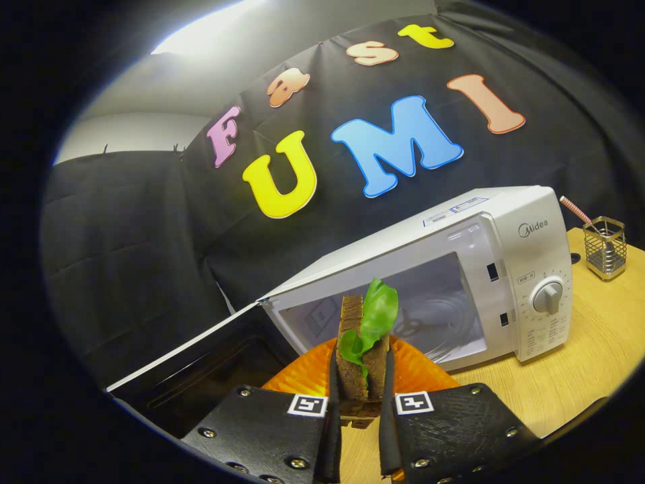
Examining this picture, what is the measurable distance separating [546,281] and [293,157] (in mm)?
813

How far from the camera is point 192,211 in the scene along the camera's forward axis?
1037mm

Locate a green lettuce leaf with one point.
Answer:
[374,316]

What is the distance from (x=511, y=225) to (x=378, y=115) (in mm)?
647

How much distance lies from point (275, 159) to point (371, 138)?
0.378m

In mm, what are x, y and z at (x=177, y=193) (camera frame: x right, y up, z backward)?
(-830, 314, -1016)

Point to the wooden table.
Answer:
(597, 363)

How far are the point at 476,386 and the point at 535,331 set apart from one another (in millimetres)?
204

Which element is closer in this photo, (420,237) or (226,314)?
(420,237)

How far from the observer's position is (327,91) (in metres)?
0.656

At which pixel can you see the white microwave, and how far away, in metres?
(529,269), 0.133 metres

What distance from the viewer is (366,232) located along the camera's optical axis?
26.72 inches

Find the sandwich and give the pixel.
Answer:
(359, 349)

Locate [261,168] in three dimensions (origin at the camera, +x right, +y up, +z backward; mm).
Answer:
(-255, 337, -825)

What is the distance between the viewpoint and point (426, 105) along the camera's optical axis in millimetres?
513

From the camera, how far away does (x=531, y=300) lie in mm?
135

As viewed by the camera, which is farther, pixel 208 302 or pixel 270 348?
pixel 208 302

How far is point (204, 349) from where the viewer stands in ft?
0.635

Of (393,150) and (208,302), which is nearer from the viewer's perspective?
(393,150)

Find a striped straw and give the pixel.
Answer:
(576, 210)

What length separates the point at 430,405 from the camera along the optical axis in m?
0.048

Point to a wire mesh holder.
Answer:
[605, 247]

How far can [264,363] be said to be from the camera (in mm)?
259
